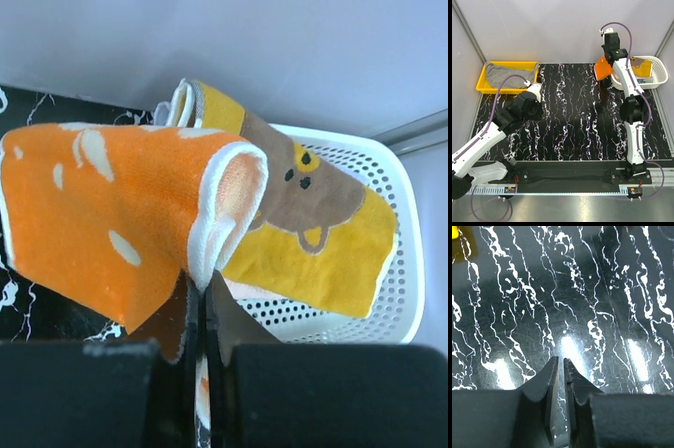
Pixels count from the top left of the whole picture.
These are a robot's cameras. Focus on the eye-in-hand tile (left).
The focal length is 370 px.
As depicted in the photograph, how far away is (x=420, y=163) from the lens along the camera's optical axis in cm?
44.9

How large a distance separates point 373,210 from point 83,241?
11.05 inches

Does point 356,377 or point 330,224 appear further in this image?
point 330,224

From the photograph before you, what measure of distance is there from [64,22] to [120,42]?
0.131 ft

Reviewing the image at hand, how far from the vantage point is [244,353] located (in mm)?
34

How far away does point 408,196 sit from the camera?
44.6 centimetres

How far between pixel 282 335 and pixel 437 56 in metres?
0.311

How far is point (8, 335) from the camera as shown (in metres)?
0.297

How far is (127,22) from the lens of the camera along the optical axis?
243 millimetres

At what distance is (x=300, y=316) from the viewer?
443 mm

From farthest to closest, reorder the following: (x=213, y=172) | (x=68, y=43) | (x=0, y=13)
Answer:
(x=68, y=43) → (x=0, y=13) → (x=213, y=172)

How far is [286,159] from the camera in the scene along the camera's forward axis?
0.316 meters

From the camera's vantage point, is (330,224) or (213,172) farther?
(330,224)

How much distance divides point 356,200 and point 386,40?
139 mm

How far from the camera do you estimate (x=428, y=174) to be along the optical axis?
44.2 centimetres

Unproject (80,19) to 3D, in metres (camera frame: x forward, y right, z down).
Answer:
(0.240, -0.097, -0.137)

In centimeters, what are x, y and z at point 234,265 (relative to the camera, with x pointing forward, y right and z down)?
(28.8, 0.8, 3.3)
